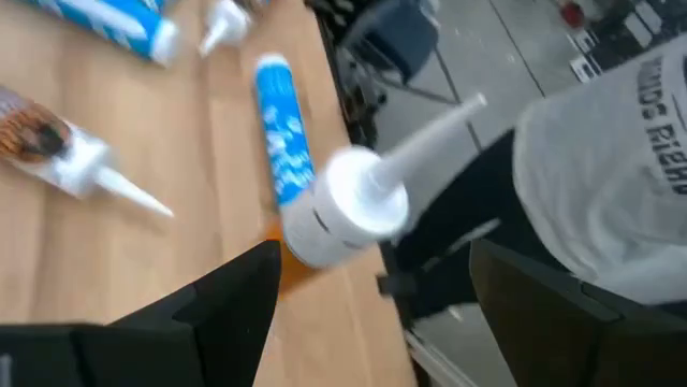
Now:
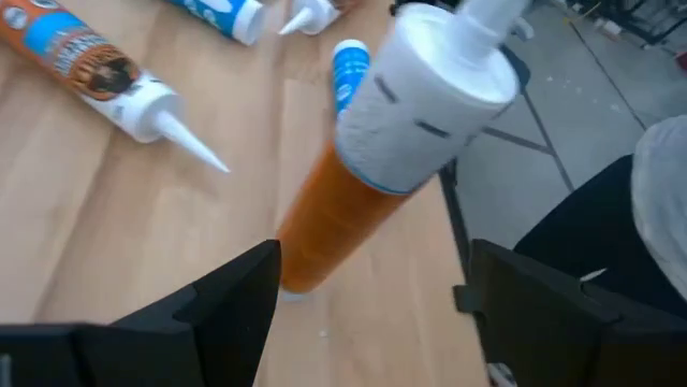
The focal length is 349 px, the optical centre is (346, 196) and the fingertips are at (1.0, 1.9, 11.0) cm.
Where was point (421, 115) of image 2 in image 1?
[345, 241]
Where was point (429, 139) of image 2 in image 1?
[351, 250]
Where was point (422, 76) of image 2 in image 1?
[345, 224]
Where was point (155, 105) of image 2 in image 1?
[92, 164]
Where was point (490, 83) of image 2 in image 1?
[387, 217]
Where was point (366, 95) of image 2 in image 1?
[306, 217]
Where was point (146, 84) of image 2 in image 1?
[81, 146]
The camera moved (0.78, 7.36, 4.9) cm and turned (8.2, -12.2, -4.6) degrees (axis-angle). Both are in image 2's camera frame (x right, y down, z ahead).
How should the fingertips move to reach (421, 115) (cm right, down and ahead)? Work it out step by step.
Same point in image 1: (345, 241)
Lens distortion: small
Corrected for the turn = (345, 241) rotated by (-8.2, 12.2, 4.6) degrees = (416, 298)
Disparity in y = 298 - 115 = 183 px
Pixels from centre = 298 - 196 = 102 px
Depth = (focal length × move down - pixels from centre × move ahead) / disparity = (349 × 7.36 - 102 × 4.9) / 183 = (2568.64 - 499.8) / 183 = 2068.84 / 183 = 11.3 cm
Right of the camera = (x - centre x) × depth / focal length = (421 - 346) × 11.3 / 349 = 2.4 cm
Down from the camera = (y - centre y) × depth / focal length = (115 - 196) × 11.3 / 349 = -2.6 cm
Offset = (right, down, depth) - fingertips = (2.4, -2.6, 11.3) - (1.0, 1.9, 11.0) = (1.4, -4.5, 0.3) cm
Would closing now pinch that exact spot? no
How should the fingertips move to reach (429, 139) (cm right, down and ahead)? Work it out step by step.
Same point in image 1: (351, 250)
Lens distortion: small
Corrected for the turn = (351, 250) rotated by (-8.2, 12.2, 4.6) degrees = (421, 308)
Disparity in y = 308 - 139 = 169 px
Pixels from centre = 308 - 196 = 112 px
Depth = (focal length × move down - pixels from centre × move ahead) / disparity = (349 × 7.36 - 112 × 4.9) / 169 = (2568.64 - 548.8) / 169 = 2019.84 / 169 = 12.0 cm
Right of the camera = (x - centre x) × depth / focal length = (429 - 346) × 12.0 / 349 = 2.9 cm
Down from the camera = (y - centre y) × depth / focal length = (139 - 196) × 12.0 / 349 = -2.0 cm
Offset = (right, down, depth) - fingertips = (2.9, -2.0, 12.0) - (1.0, 1.9, 11.0) = (1.9, -3.9, 1.0) cm
Would closing now pinch that exact spot? no
